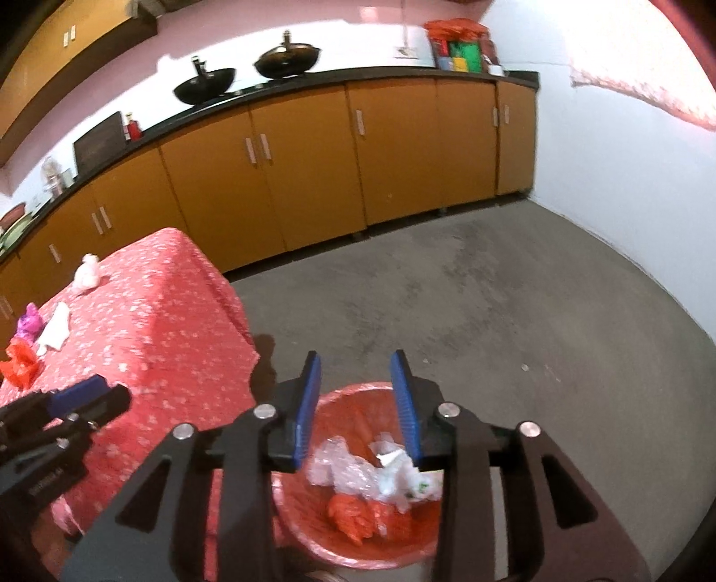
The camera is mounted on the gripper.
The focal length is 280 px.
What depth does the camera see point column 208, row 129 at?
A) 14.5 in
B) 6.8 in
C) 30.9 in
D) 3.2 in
C) 30.9 in
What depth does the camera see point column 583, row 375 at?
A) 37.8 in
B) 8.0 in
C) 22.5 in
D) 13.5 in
C) 22.5 in
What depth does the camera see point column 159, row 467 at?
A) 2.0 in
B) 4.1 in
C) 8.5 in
A) 2.0 in
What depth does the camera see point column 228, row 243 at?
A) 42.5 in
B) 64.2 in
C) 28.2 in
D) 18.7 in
A) 42.5 in
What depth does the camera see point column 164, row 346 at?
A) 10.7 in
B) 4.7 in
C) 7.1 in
A) 10.7 in
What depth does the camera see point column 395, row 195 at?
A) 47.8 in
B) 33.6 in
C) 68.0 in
A) 47.8 in
